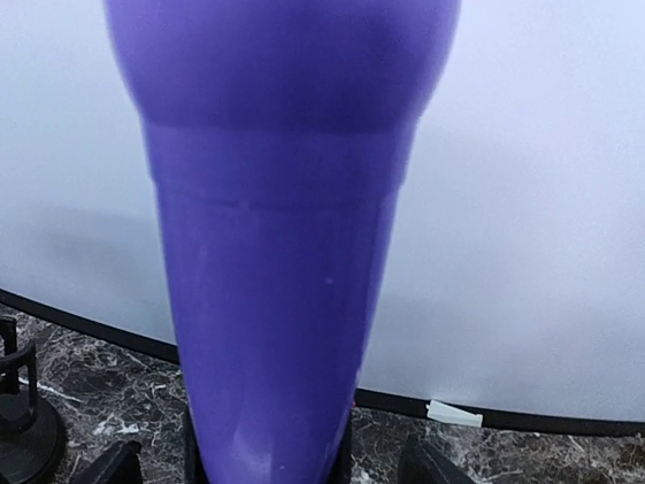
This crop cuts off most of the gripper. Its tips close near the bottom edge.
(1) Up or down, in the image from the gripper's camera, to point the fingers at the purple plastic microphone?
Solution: Up.
